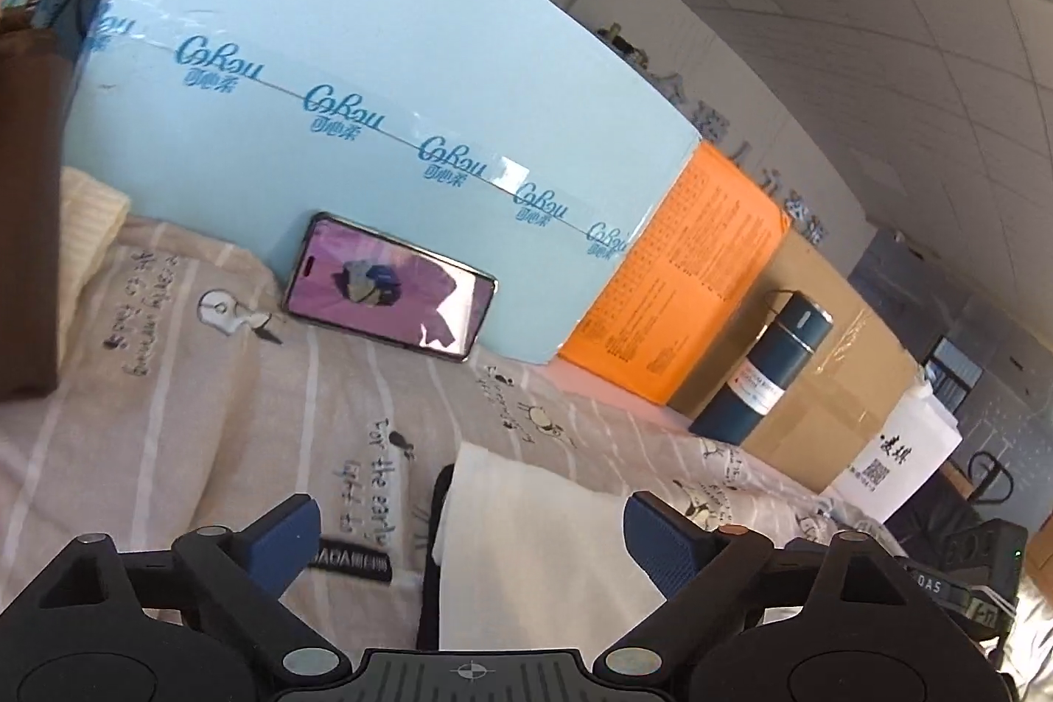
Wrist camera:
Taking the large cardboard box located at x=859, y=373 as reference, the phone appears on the left side in the photo.
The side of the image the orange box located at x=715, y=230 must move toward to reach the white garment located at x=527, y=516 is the left.
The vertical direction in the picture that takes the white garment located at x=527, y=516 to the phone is up.
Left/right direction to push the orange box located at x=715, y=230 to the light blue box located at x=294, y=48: left.
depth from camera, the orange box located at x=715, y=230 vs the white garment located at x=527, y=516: farther
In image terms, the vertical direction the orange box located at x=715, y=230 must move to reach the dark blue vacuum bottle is down.
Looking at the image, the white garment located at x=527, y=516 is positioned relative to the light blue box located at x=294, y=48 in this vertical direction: down.
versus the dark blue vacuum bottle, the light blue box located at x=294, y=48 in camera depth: closer
